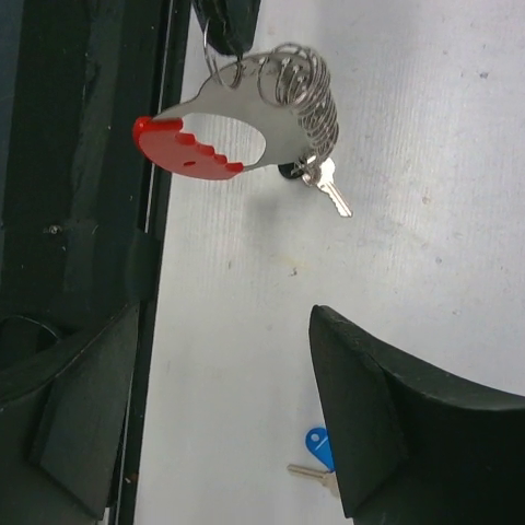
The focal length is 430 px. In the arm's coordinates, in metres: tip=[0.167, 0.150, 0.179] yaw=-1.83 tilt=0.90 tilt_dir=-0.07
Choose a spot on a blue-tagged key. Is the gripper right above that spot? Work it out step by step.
Blue-tagged key: pixel (317, 438)
Going straight down, the gripper lands at: (280, 287)
Offset right in the image ≈ 0.029 m
Offset up in the image ≈ -0.112 m
Image right, in the arm's axes = (cos(yaw), sin(yaw)) = (cos(-1.83), sin(-1.83)) = (-0.256, -0.967)
Image up, in the arm's axes = (-sin(yaw), cos(yaw)) = (0.967, -0.256)
Move = offset right × image right + offset up × image up = 0.029 × (-0.256, -0.967) + (-0.112) × (0.967, -0.256) = (-0.116, 0.001) m
Goal = tip + move = (0.167, 0.150) + (-0.116, 0.001) = (0.051, 0.151) m
Distance to move = √((-0.116)² + 0.001²) = 0.116 m
Lined up (within 0.02 m)? 0.116 ≥ 0.02, so no
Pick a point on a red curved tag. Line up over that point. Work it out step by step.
Red curved tag: pixel (174, 150)
Going straight down, the gripper lands at: (280, 287)
Offset right in the image ≈ -0.036 m
Offset up in the image ≈ 0.072 m
Image right, in the arm's axes = (cos(yaw), sin(yaw)) = (cos(-1.83), sin(-1.83)) = (-0.256, -0.967)
Image up, in the arm's axes = (-sin(yaw), cos(yaw)) = (0.967, -0.256)
Move = offset right × image right + offset up × image up = -0.036 × (-0.256, -0.967) + 0.072 × (0.967, -0.256) = (0.079, 0.016) m
Goal = tip + move = (0.167, 0.150) + (0.079, 0.016) = (0.246, 0.166) m
Distance to move = √(0.079² + 0.016²) = 0.081 m
Already lined up (within 0.02 m)? 0.081 ≥ 0.02, so no
